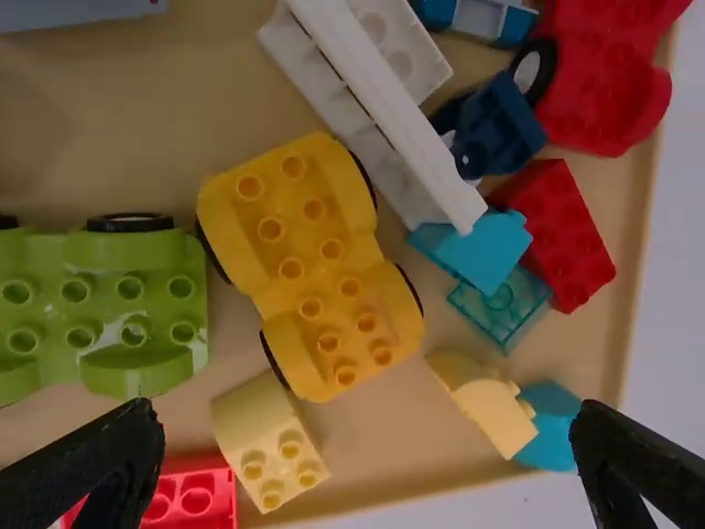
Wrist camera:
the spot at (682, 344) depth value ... 251 millimetres
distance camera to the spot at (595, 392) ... 237 millimetres
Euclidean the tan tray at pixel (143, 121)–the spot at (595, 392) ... 255 millimetres
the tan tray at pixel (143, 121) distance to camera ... 154 millimetres
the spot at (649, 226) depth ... 215 millimetres
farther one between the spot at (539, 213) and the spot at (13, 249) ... the spot at (539, 213)
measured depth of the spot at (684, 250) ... 236 millimetres
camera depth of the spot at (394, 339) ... 170 millimetres
